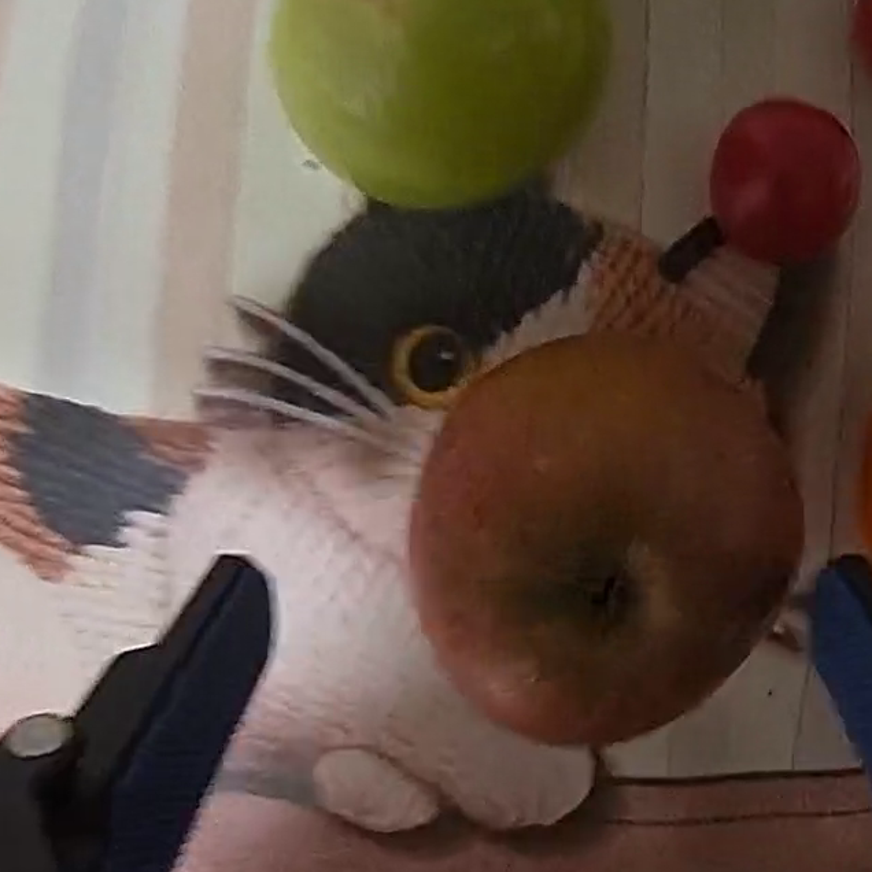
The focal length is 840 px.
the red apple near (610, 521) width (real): 5.5 cm
